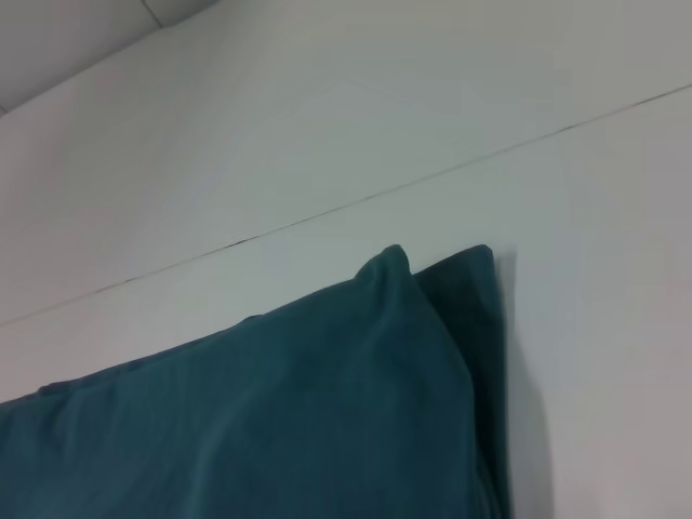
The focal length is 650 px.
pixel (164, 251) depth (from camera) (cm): 55.1
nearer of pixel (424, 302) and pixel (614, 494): pixel (614, 494)
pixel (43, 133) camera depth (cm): 97.9
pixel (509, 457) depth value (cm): 27.7
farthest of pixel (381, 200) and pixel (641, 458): pixel (381, 200)
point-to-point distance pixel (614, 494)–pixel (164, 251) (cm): 40.9
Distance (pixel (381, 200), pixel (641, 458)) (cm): 24.4
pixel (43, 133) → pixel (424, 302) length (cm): 85.0
